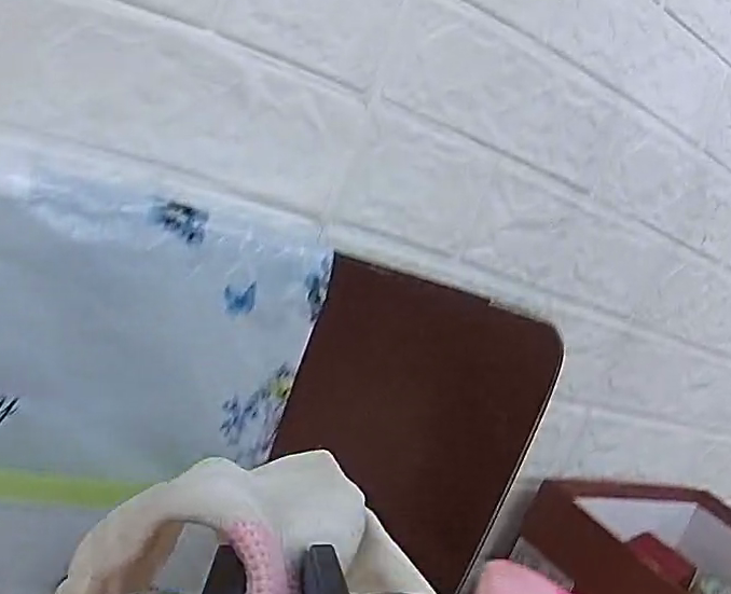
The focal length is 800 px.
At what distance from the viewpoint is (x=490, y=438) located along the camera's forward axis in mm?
561

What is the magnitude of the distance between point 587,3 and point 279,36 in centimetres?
22.4

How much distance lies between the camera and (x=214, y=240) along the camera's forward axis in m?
0.408

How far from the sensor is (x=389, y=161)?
471 millimetres

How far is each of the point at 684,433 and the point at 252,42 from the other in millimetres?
568

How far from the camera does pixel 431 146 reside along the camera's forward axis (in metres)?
0.482

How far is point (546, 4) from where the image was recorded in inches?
19.16

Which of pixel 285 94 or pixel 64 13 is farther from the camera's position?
pixel 285 94

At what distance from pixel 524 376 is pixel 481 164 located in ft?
0.507

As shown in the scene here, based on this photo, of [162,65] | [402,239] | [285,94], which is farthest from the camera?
[402,239]

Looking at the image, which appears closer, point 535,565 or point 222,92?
point 222,92

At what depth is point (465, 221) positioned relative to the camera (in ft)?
1.685

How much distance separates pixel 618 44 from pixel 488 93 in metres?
0.121

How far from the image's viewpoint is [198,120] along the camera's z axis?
0.405 metres

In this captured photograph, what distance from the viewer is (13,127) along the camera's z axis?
35.8 centimetres

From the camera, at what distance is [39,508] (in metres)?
0.395

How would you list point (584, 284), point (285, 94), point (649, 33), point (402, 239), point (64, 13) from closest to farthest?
1. point (64, 13)
2. point (285, 94)
3. point (402, 239)
4. point (649, 33)
5. point (584, 284)

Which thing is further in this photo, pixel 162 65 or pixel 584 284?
pixel 584 284

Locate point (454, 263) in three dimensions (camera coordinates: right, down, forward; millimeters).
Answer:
(58, -22, 521)

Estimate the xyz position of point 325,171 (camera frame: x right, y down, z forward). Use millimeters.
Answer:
(-22, -71, 453)

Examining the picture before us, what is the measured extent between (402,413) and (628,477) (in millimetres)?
319

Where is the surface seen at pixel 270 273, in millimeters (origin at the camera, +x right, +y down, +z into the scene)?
(-51, -13, 430)

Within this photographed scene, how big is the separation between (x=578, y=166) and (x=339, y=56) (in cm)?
20.4
